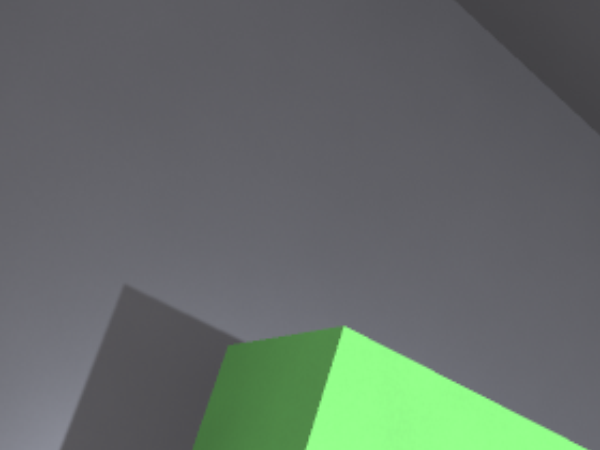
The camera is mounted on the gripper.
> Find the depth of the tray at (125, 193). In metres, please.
Roughly 0.192 m.
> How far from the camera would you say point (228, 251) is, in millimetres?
Roughly 201 mm.
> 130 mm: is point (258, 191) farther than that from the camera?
Yes.
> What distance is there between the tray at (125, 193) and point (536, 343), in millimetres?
Roughly 100 mm.
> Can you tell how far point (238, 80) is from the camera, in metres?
Roughly 0.210 m.
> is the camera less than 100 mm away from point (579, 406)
No.
